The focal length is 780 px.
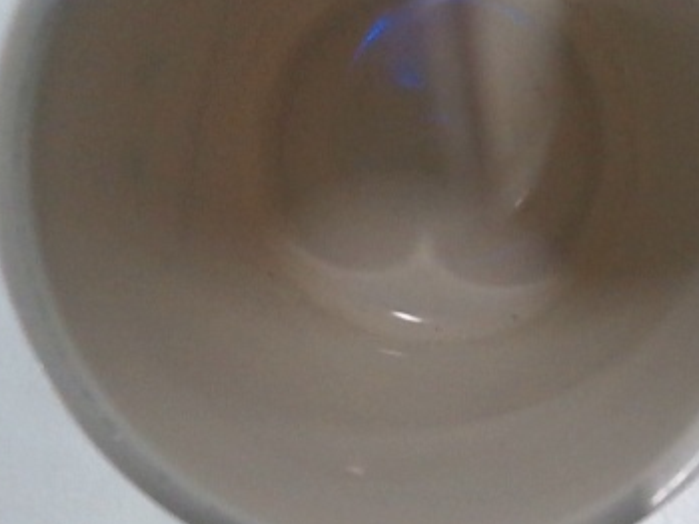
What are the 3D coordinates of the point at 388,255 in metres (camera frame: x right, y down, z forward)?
(0.009, -0.002, 0.166)

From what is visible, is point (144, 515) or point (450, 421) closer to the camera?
point (450, 421)

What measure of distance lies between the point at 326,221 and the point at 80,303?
0.070m

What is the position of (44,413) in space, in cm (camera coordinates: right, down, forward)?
(-10.5, 5.2, 28.7)

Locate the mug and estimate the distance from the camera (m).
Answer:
[408,153], 0.164 m

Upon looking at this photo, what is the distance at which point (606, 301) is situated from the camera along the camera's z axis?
150 millimetres

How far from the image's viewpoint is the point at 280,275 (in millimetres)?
159

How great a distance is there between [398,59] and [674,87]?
0.184 feet

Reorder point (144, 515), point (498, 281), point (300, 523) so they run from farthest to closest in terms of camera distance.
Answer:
1. point (144, 515)
2. point (498, 281)
3. point (300, 523)

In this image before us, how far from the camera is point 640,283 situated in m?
0.147

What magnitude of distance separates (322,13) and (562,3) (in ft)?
0.156

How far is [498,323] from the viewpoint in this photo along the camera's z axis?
15.9cm

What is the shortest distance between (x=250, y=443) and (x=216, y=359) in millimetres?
18

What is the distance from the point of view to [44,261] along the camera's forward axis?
99 millimetres

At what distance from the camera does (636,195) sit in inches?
5.90

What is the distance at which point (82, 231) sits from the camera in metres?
0.108

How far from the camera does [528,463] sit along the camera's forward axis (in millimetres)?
104

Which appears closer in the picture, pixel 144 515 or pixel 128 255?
pixel 128 255
